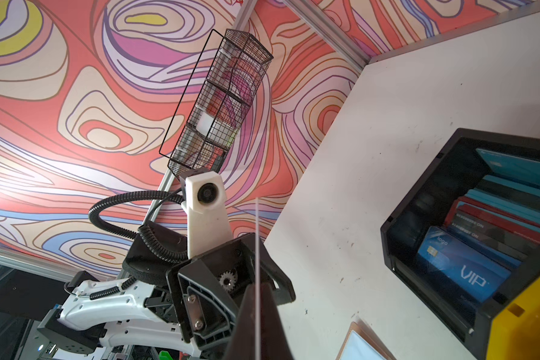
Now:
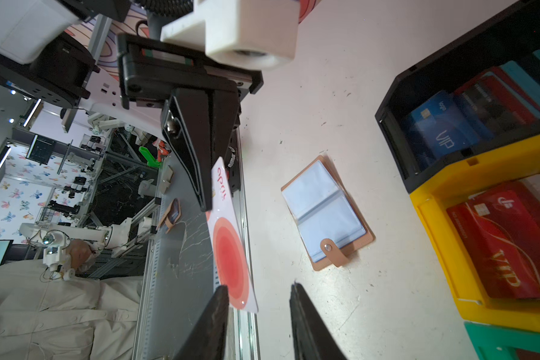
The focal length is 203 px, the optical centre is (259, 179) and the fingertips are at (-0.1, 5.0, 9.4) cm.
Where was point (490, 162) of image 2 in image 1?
[536, 307]
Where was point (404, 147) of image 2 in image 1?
[435, 297]
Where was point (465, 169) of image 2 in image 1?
[519, 325]
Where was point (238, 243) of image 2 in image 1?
out of view
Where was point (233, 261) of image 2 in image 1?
out of view
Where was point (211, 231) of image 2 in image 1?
out of view
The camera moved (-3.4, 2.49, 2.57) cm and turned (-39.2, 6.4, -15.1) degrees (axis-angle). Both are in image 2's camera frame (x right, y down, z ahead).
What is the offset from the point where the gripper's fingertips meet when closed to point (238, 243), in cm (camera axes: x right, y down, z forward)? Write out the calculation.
Match in image 1: out of view, so can't triangulate
Depth ≈ 12.1 cm
Right of the camera ≈ -1.2 cm
Down from the camera ≈ 3.6 cm
Offset = (right, down, depth) - fingertips = (-1.2, 3.6, 12.1) - (-0.1, 5.0, 9.4) = (-1.1, -1.4, 2.7) cm
Would the fingertips close on that exact spot? no
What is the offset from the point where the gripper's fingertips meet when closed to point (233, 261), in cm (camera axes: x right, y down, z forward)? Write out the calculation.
Match in image 1: out of view, so can't triangulate
Depth ≈ 12.8 cm
Right of the camera ≈ -1.7 cm
Down from the camera ≈ 4.8 cm
Offset = (right, down, depth) - fingertips = (-1.7, 4.8, 12.8) - (-0.1, 5.0, 9.4) = (-1.6, -0.2, 3.4) cm
Would the fingertips close on that exact spot? no
